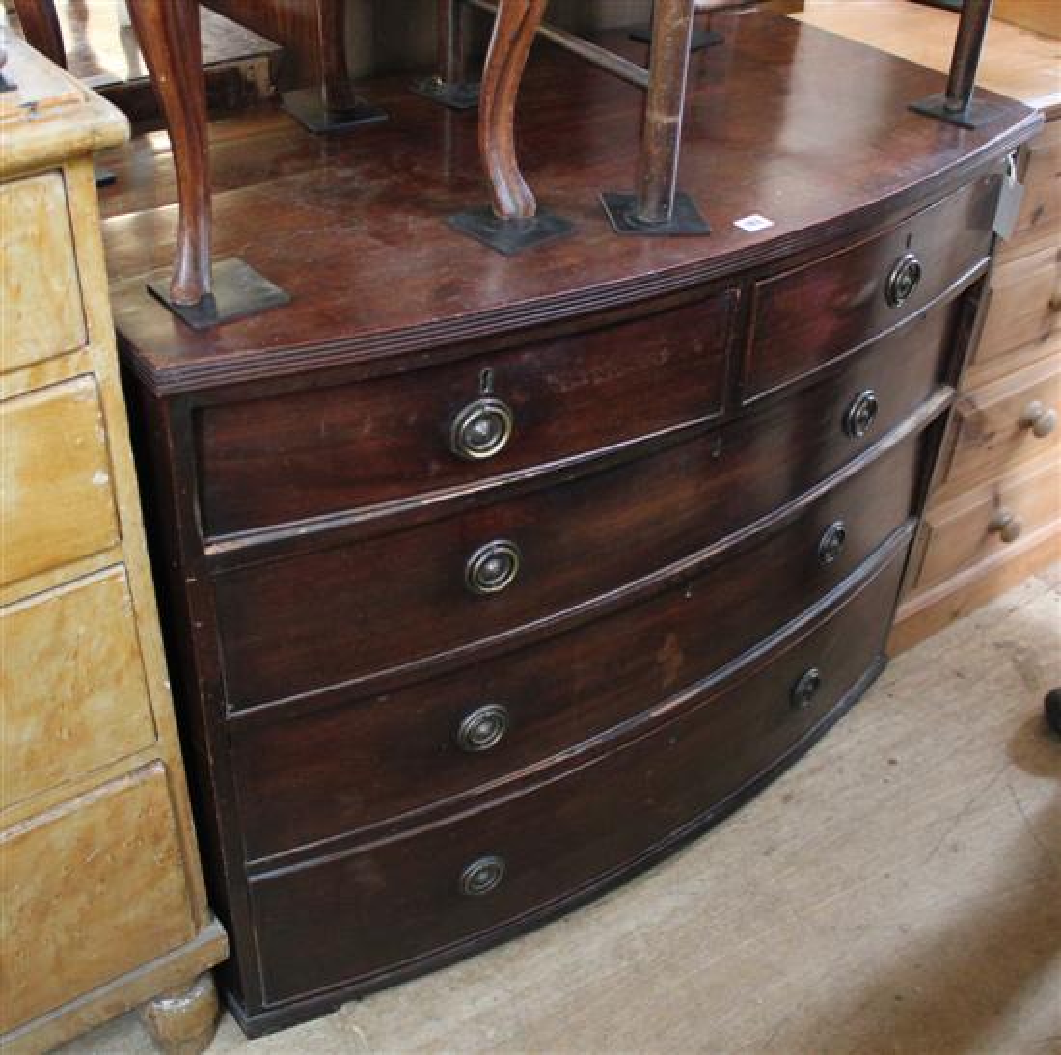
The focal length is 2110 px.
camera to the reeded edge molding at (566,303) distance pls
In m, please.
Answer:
2.12
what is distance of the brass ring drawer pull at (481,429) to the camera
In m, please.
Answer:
2.14
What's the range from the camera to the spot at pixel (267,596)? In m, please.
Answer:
2.14
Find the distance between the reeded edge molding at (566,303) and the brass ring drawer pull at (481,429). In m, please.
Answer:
0.15
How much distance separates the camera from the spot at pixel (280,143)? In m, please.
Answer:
2.39
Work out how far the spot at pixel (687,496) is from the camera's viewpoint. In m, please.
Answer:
2.42
